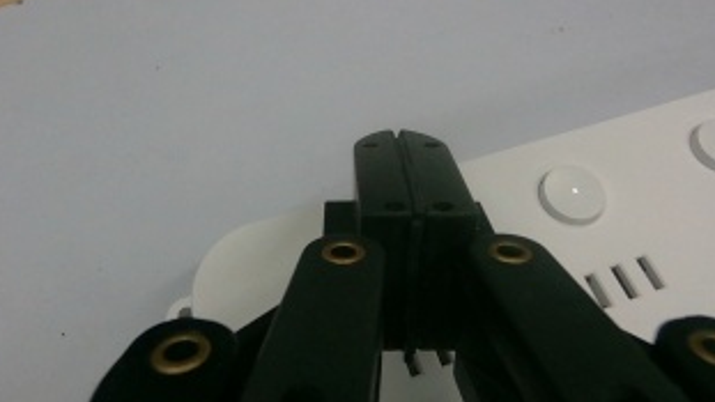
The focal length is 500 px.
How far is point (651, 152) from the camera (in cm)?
12.3
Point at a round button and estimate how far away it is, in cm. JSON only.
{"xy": [573, 194], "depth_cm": 11.5}
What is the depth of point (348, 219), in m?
0.09
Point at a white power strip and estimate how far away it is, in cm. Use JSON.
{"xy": [681, 201], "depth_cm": 11.6}
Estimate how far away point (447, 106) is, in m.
0.17
